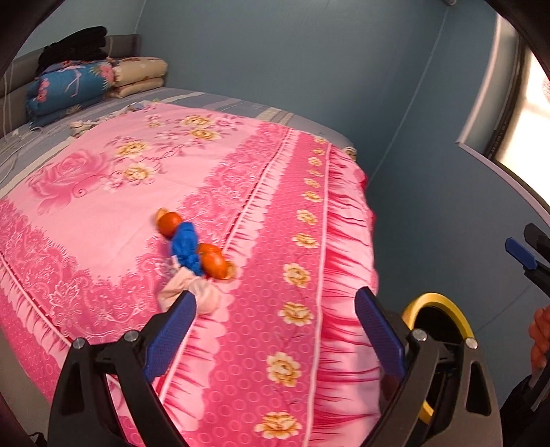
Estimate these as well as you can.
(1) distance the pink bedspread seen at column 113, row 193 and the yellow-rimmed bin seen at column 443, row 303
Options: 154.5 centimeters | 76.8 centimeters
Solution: 76.8 centimeters
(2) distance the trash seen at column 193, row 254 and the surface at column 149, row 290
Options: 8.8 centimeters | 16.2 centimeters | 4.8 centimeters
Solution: 8.8 centimeters
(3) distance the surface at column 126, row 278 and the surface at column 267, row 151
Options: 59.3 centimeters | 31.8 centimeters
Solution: 59.3 centimeters
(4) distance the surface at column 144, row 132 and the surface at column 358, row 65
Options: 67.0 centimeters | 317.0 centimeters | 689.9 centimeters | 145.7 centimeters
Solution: 145.7 centimeters
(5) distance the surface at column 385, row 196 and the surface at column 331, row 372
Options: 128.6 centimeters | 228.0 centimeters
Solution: 128.6 centimeters
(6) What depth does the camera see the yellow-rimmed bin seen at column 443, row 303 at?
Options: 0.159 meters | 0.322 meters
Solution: 0.322 meters
